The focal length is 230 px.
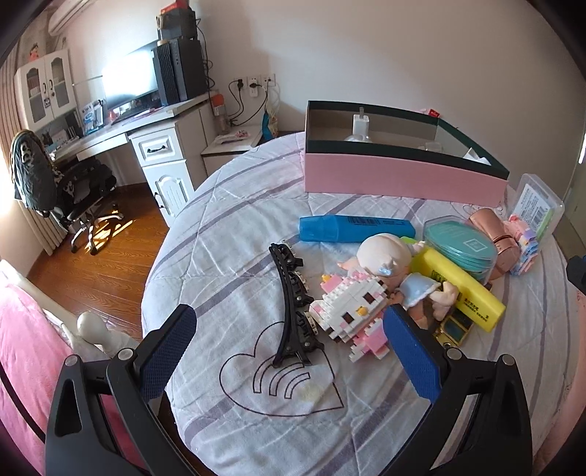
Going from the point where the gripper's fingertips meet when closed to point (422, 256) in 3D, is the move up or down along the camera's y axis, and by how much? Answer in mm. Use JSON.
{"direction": "up", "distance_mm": 24}

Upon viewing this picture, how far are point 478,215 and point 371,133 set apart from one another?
0.948 feet

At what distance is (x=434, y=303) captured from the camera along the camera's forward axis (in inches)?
4.64

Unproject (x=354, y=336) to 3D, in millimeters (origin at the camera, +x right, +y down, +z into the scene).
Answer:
(37, 53, 114)

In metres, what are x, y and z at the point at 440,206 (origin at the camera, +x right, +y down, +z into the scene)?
(0.177, -0.040, 0.217)

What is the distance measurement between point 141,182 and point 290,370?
2.183 meters

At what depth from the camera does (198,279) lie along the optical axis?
16.0 cm

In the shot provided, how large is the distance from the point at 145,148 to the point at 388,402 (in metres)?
1.223

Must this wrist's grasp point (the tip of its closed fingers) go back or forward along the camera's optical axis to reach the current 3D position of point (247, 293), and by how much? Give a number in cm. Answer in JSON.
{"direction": "forward", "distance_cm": 1.9}

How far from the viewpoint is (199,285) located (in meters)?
0.156

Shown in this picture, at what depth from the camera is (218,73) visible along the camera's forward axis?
106.2 cm

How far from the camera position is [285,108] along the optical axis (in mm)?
1220

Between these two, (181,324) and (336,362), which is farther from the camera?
(336,362)

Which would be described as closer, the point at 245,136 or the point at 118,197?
the point at 245,136

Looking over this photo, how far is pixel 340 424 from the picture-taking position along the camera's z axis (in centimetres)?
8.6

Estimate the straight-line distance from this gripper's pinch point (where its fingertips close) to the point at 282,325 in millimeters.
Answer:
17

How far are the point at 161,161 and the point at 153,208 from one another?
0.711m

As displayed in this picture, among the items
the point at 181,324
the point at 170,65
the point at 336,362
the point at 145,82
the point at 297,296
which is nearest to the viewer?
the point at 181,324

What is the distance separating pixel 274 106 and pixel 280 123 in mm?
123

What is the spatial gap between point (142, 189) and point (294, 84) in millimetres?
1583

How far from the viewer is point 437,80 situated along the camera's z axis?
0.914 metres

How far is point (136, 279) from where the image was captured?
1.050m

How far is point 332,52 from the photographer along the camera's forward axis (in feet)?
3.088

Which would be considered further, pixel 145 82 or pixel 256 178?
pixel 145 82

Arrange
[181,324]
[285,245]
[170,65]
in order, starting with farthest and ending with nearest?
[170,65]
[285,245]
[181,324]

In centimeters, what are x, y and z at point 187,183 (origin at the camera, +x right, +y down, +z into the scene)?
(-50.6, -29.2, 103.6)

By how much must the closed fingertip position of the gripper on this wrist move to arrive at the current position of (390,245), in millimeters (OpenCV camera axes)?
(64, -32, 1)
